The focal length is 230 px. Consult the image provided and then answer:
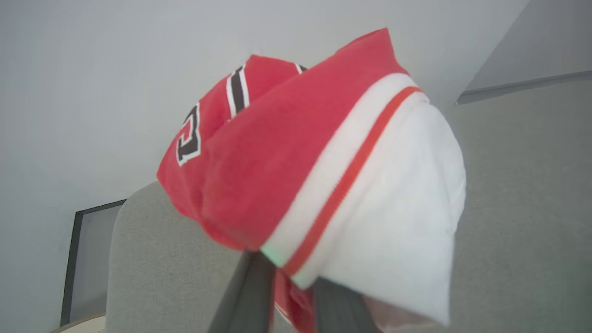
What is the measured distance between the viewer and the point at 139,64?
361mm

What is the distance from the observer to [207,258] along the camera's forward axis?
338mm

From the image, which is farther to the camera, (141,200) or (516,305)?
(141,200)

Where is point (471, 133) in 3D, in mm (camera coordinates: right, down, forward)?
(327, -49, 411)

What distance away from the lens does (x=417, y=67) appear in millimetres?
502

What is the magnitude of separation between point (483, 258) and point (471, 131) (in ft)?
0.750

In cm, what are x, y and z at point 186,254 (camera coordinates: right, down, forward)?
(-16.7, 14.6, 34.5)

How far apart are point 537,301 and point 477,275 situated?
8.5 cm

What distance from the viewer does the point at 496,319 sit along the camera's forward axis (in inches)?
10.83

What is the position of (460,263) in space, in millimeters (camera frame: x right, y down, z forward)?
(229, 144, 305)

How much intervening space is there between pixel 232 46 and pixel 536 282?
1.857ft

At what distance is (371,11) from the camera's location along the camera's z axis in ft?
1.207

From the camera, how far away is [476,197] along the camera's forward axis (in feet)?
1.134

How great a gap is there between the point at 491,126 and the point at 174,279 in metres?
0.610

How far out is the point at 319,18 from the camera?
0.360 m

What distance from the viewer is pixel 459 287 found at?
0.292 meters

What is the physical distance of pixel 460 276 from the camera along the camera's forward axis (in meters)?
0.298

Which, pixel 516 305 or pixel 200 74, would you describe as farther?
pixel 200 74

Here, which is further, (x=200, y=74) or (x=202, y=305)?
(x=200, y=74)

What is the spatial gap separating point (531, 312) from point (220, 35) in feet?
1.933

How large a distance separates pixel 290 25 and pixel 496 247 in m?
0.453
